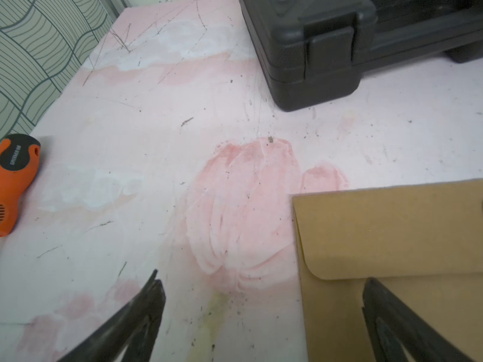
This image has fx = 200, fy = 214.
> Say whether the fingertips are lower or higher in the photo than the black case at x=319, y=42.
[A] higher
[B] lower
[B] lower
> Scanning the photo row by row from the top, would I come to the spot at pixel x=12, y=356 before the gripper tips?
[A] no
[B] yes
[A] no
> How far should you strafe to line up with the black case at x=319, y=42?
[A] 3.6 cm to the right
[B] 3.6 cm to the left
[A] 3.6 cm to the right
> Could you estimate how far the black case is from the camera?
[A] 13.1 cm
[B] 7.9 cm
[A] 13.1 cm
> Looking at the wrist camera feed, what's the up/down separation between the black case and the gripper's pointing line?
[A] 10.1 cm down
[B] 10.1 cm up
[B] 10.1 cm up
